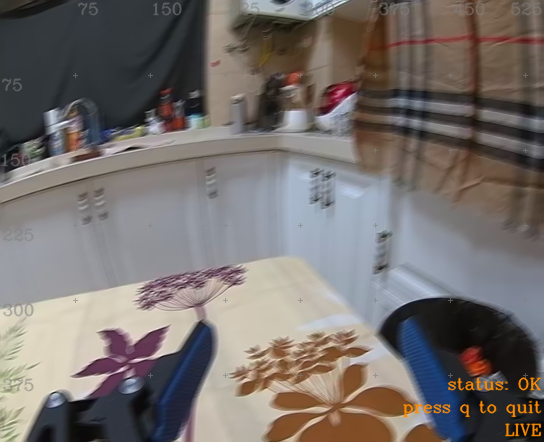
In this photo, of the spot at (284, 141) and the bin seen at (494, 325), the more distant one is the spot at (284, 141).
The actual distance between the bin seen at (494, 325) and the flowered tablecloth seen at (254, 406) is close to 0.454 metres.
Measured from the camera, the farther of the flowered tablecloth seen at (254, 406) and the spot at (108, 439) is the flowered tablecloth seen at (254, 406).
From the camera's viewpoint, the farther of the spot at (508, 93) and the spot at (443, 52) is the spot at (443, 52).
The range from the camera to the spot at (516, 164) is 0.334 metres.
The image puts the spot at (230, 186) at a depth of 1.182 metres.
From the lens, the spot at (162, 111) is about 1.524 metres away.
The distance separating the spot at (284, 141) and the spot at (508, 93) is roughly 0.905 metres.
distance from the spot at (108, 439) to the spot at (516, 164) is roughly 0.526 metres
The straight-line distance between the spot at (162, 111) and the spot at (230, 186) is 0.756 metres.
